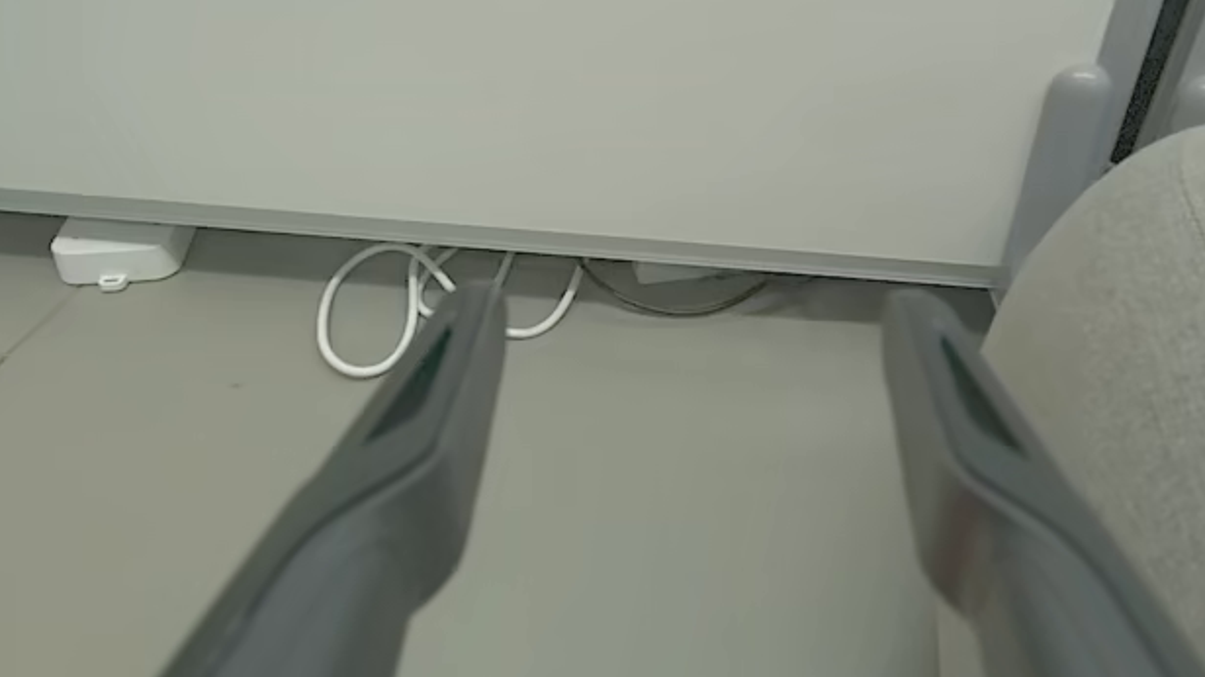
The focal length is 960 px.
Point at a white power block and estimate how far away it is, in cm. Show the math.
Pixel: (112, 251)
Edge pixels: (51, 251), (181, 261)
Apparent span = sqrt((181 - 51)^2 + (261 - 251)^2) = 130 px
Physical span ≈ 9.8 cm
Depth = focal length * physical span / apparent span = 960 * 9.8 / 130 = 72.4 cm
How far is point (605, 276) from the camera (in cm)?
79.0
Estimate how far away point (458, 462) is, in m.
0.087
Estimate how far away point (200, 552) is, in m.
0.573
